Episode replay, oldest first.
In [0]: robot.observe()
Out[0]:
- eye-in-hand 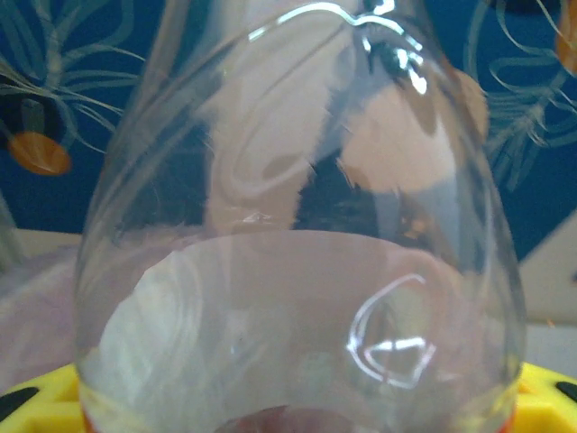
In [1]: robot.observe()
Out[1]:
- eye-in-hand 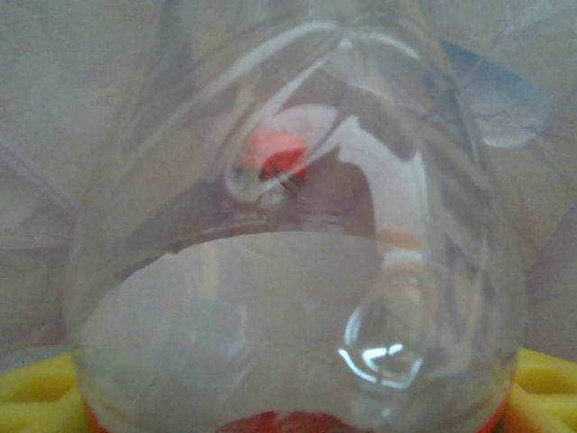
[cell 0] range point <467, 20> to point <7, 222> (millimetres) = 592
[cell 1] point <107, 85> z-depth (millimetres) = 125
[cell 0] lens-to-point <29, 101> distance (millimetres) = 358
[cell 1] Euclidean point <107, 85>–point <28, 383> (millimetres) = 98
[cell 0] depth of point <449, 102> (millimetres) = 379
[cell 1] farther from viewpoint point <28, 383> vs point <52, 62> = point <52, 62>
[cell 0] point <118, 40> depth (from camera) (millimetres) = 323
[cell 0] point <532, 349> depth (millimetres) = 680
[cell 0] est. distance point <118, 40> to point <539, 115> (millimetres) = 454
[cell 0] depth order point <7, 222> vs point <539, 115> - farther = point <7, 222>
